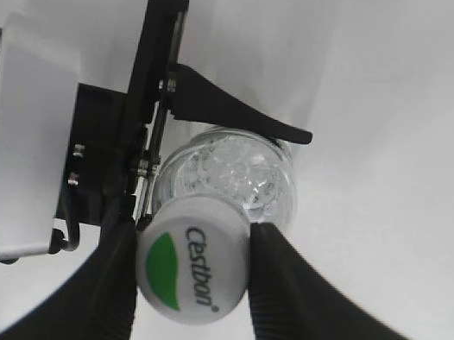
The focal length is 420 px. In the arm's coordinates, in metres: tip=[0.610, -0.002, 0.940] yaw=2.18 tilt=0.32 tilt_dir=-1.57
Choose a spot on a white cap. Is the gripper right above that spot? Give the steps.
White cap: pixel (192, 261)
Going straight down, the gripper lands at: (194, 255)
Gap right in the image ≈ 0.001 m
Gap up in the image ≈ 0.003 m
Image right, in the arm's axes = (cos(yaw), sin(yaw)) = (cos(2.18), sin(2.18)) = (-0.572, 0.820)
Image up, in the arm's axes = (-sin(yaw), cos(yaw)) = (-0.820, -0.572)
Move = gap right × image right + gap up × image up = 0.001 × (-0.572, 0.820) + 0.003 × (-0.820, -0.572) = (-0.003, -0.001) m
Target = tip + move = (0.610, -0.002) + (-0.003, -0.001) = (0.607, -0.003) m
Length of the move = √((-0.003)² + (-0.001)²) = 0.003 m
Lined up (within 0.02 m)? 0.003 < 0.02, so yes
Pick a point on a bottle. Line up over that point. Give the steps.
Bottle: pixel (228, 181)
Going straight down, the gripper lands at: (194, 255)
Gap right in the image ≈ -0.003 m
Gap up in the image ≈ 0.003 m
Image right, in the arm's axes = (cos(yaw), sin(yaw)) = (cos(2.18), sin(2.18)) = (-0.572, 0.820)
Image up, in the arm's axes = (-sin(yaw), cos(yaw)) = (-0.820, -0.572)
Move = gap right × image right + gap up × image up = -0.003 × (-0.572, 0.820) + 0.003 × (-0.820, -0.572) = (-0.001, -0.004) m
Target = tip + move = (0.610, -0.002) + (-0.001, -0.004) = (0.609, -0.006) m
Length of the move = √((-0.001)² + (-0.004)²) = 0.004 m
Lined up before the move (within 0.02 m)? 0.004 < 0.02, so yes
